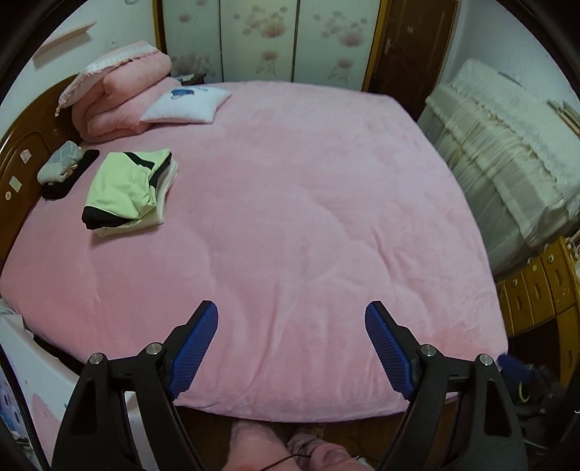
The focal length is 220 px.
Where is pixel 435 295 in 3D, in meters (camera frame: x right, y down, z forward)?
(0.380, 0.125, 0.487)

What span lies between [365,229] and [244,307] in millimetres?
368

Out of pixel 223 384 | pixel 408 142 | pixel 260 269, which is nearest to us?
pixel 223 384

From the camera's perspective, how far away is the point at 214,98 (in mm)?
959

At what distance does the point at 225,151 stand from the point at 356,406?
874mm

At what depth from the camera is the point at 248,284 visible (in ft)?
1.586

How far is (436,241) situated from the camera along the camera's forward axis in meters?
0.580

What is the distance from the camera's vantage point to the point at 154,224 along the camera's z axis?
0.558 m

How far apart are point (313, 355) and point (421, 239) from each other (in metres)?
0.450

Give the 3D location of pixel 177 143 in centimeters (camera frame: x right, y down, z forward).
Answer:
(-47.4, -44.4, 80.6)

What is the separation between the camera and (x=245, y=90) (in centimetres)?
116.5

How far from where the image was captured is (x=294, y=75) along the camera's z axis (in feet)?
5.537

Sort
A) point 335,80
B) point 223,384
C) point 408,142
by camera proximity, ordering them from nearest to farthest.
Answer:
point 223,384
point 408,142
point 335,80

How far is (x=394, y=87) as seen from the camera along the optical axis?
2031 millimetres

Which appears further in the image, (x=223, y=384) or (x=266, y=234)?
(x=266, y=234)

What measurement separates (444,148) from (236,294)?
1.752m

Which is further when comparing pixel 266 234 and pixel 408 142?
pixel 408 142

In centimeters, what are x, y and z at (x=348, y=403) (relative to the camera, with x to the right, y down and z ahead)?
(11.9, 30.9, 35.7)

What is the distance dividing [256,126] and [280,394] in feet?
3.188

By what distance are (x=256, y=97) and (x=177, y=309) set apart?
3.977 ft

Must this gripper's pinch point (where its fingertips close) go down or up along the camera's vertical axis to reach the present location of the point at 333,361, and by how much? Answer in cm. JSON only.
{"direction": "down", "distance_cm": 19.2}

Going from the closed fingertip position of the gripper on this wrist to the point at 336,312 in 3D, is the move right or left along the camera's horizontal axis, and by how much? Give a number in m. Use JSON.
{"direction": "right", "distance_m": 0.102}

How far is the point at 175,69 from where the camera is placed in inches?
61.89

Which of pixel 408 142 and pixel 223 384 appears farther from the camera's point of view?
pixel 408 142

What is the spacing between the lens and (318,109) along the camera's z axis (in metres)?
1.016

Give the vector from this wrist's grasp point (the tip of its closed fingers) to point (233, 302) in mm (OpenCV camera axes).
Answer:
(-117, 82, 329)

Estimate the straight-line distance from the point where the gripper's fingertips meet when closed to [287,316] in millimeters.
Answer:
335
